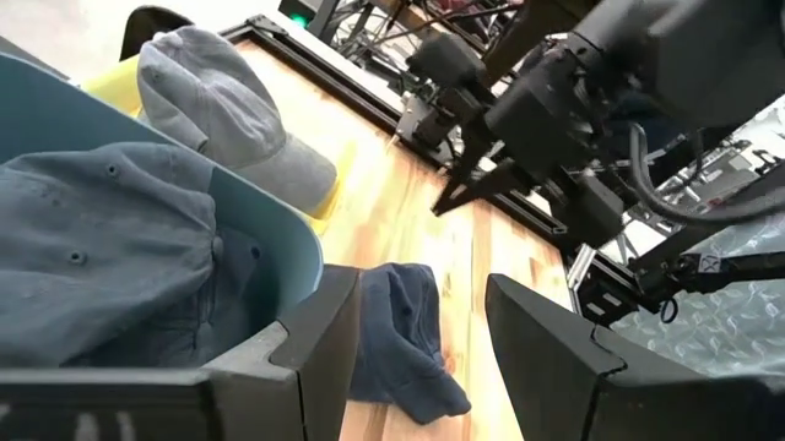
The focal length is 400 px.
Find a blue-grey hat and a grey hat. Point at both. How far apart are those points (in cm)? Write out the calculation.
Blue-grey hat: at (112, 246), depth: about 21.4 cm
Grey hat: at (210, 98), depth: about 37.5 cm
Offset across the image: about 13.4 cm
Depth offset = 37.5 - 21.4 = 16.1 cm
Straight-line distance = sqrt(offset across the image^2 + depth offset^2) = sqrt(13.4^2 + 16.1^2) = 20.9 cm
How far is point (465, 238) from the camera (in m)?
0.67
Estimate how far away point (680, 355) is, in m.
2.35
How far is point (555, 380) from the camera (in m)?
0.07
